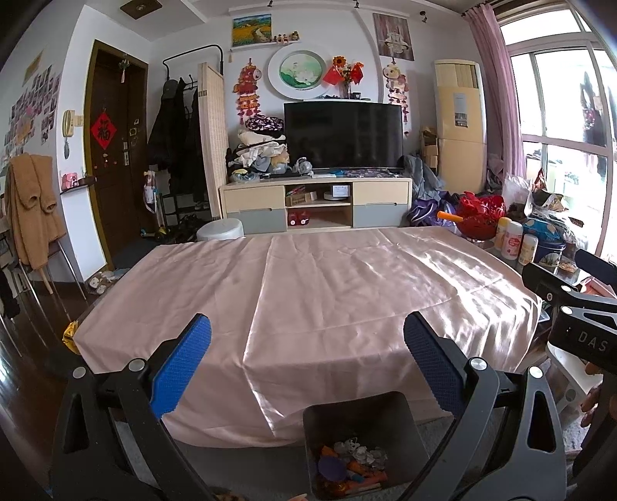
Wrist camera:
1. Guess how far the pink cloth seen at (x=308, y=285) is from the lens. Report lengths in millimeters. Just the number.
479
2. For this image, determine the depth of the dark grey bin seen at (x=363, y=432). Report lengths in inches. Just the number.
17.3
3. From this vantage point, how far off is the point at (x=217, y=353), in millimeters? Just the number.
305
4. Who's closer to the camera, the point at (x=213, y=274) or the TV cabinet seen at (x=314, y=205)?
point at (x=213, y=274)
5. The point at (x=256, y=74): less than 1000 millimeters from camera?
no
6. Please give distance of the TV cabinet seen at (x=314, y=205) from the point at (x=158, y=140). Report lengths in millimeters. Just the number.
1643
